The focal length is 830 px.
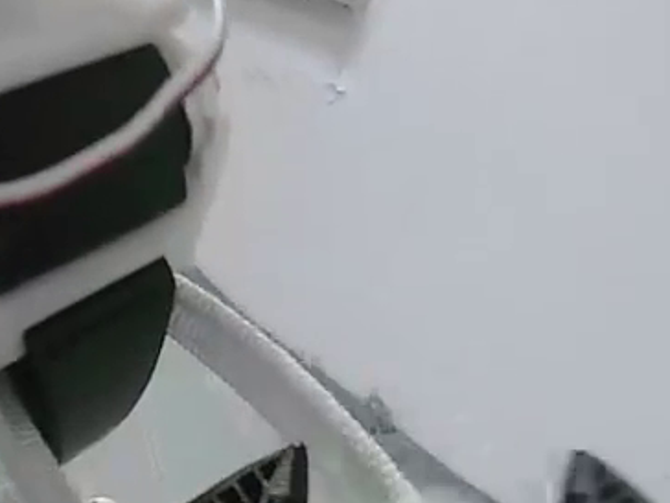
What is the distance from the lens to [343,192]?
0.563m

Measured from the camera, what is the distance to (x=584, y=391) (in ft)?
1.465

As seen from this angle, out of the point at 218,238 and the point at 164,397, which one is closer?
the point at 164,397

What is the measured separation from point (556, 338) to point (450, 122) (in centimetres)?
14.8

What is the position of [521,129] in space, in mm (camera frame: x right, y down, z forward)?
(108, -70, 480)

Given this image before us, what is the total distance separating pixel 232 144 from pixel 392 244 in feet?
0.540

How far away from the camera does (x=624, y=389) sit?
0.433 metres

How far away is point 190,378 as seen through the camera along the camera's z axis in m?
0.459

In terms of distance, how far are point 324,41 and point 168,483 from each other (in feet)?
1.087

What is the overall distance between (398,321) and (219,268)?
0.162 m

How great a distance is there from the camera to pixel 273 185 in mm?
603

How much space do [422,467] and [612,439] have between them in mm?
110

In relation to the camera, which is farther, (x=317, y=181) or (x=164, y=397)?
(x=317, y=181)

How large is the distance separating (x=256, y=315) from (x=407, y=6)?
23.6 cm

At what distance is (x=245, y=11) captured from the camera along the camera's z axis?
632 millimetres

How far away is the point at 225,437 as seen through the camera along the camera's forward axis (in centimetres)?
41.9

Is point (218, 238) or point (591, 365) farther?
point (218, 238)

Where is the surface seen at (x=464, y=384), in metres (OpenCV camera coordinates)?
(0.078, 0.080, 0.494)

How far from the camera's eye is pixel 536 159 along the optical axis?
473 mm

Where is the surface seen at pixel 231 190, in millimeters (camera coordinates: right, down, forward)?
(-77, -45, 628)

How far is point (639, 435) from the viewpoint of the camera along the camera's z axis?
0.426 meters
